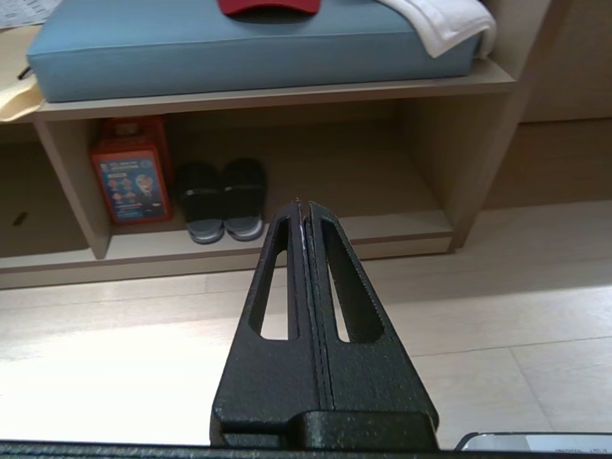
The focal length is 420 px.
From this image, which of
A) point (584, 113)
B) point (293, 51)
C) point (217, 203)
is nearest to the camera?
point (293, 51)

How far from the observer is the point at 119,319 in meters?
0.837

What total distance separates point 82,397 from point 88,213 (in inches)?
13.73

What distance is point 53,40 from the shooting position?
1.933 ft

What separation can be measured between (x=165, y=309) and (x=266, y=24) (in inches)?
23.17

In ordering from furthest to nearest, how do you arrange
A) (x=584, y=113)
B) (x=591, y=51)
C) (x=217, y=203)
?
(x=584, y=113) → (x=591, y=51) → (x=217, y=203)

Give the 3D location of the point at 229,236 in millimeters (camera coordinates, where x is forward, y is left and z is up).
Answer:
(914, 171, -15)

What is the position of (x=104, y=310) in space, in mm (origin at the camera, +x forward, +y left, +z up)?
(849, 433, -173)

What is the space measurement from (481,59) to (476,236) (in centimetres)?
45.2

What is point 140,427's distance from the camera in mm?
688

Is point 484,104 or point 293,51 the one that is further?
point 484,104

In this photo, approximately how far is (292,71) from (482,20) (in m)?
0.305

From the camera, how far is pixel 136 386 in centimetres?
73.9

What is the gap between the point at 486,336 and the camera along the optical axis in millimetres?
867

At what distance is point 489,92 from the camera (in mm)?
738

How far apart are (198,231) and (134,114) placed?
31.2cm

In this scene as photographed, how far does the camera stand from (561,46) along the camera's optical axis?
1.258 meters

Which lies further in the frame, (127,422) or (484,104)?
(484,104)

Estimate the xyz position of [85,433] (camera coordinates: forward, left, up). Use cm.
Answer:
(66.7, 37.6, -34.9)

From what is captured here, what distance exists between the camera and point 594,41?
1278 millimetres

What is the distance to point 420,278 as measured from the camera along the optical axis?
37.98 inches

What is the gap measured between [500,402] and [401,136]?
2.430 ft

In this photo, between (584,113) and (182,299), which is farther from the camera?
(584,113)
